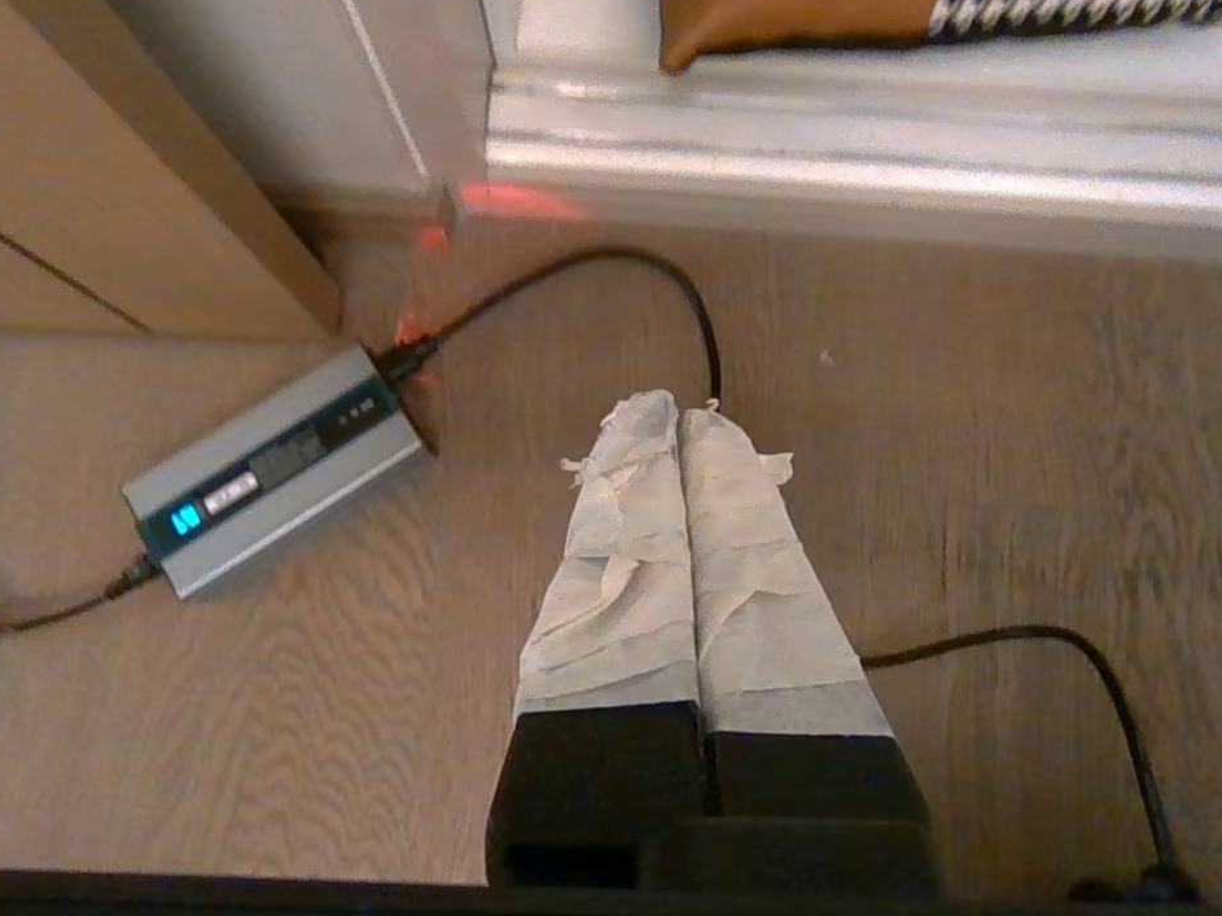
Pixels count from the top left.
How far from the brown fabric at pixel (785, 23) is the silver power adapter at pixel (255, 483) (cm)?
About 50.5cm.

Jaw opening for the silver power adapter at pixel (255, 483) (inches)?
About 4.0in.

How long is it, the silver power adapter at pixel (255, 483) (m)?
About 0.217m.

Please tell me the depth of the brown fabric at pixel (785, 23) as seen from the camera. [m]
About 0.577m.

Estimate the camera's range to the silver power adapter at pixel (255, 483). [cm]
About 63.1cm.

